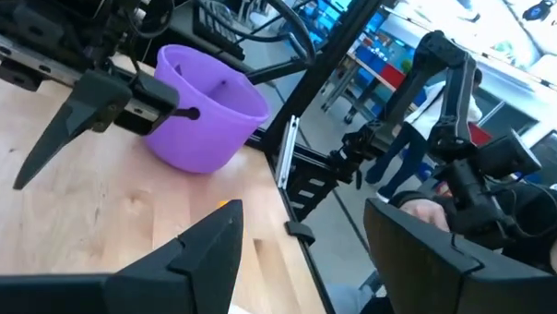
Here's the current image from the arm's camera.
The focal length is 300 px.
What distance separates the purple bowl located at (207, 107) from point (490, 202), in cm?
44.4 centimetres
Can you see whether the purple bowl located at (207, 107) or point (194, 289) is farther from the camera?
The purple bowl located at (207, 107)
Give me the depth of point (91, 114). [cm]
18.4 centimetres
